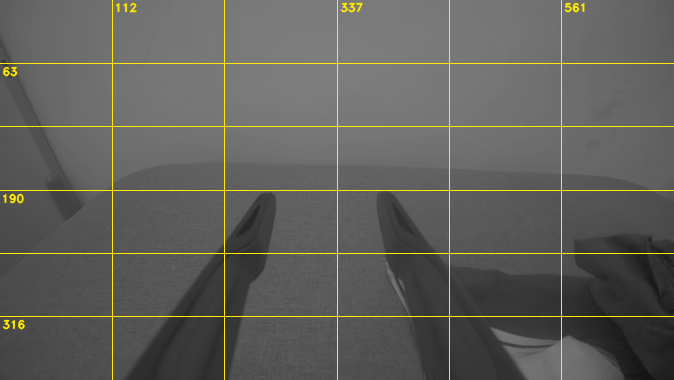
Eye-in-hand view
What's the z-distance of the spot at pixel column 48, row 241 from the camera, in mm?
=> 317
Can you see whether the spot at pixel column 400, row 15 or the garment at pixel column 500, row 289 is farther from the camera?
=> spot at pixel column 400, row 15
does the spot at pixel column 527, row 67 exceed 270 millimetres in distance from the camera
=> yes
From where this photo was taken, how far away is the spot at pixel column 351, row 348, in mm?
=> 216
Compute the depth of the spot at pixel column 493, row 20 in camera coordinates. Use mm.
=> 538
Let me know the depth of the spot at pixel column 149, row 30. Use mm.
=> 525
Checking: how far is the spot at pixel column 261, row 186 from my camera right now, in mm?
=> 427
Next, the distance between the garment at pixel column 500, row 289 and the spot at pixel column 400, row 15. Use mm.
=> 524
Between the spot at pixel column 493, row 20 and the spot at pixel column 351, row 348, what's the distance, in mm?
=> 662
